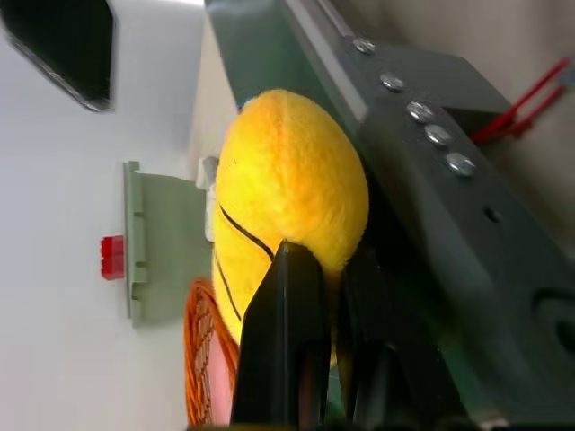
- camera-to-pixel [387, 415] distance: 6 centimetres
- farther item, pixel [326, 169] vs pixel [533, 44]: pixel [533, 44]
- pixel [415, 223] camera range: 9 centimetres
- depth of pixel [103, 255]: 56 centimetres
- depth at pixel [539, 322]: 7 centimetres
